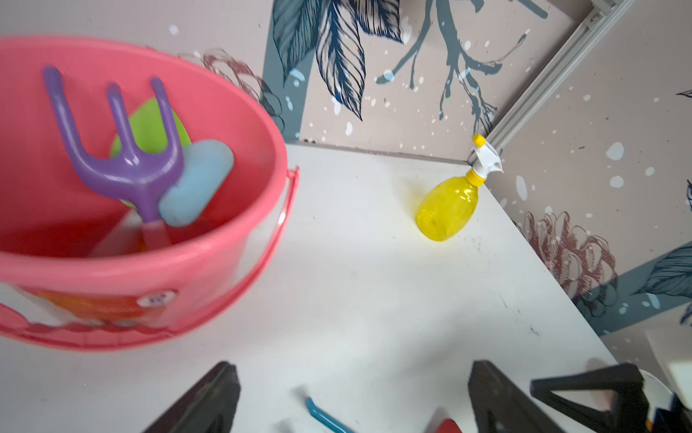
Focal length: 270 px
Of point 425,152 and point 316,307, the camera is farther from point 425,152.
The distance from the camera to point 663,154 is 50 cm.
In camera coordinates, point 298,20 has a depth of 44 cm.
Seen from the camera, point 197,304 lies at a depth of 22 cm.
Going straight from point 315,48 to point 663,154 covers 69 cm.
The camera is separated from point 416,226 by 53 cm.
